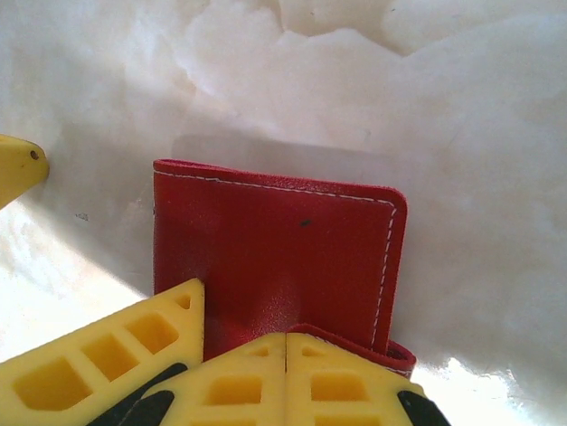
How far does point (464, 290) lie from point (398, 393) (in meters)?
0.043

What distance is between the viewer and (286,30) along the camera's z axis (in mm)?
100

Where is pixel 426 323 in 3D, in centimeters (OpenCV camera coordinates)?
(4.0, 3.1, 9.8)

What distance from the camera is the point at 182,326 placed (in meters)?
0.088

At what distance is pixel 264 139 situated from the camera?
0.355 ft

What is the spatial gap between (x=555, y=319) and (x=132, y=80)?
5.72 inches

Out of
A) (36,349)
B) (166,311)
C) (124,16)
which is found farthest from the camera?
(124,16)

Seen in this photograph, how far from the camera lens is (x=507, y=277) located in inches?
3.45

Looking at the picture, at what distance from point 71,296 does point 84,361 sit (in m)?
0.107

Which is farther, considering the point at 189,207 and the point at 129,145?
the point at 129,145

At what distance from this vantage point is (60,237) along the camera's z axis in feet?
0.515

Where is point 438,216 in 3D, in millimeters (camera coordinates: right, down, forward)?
(40, 1, 92)

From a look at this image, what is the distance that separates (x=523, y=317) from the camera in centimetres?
8.8

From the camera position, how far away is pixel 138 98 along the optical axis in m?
0.125

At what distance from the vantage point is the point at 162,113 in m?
0.122

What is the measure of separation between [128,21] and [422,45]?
0.097 m

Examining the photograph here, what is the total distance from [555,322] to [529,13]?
2.83 inches

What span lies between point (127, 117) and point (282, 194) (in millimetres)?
73

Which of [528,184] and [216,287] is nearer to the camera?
[528,184]

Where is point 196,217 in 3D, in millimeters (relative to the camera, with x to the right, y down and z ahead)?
(-26, 1, 107)

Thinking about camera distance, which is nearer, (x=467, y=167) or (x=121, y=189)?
(x=467, y=167)

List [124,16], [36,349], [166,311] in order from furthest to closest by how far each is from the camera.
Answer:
[124,16] > [166,311] > [36,349]

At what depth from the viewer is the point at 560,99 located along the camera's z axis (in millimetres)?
78
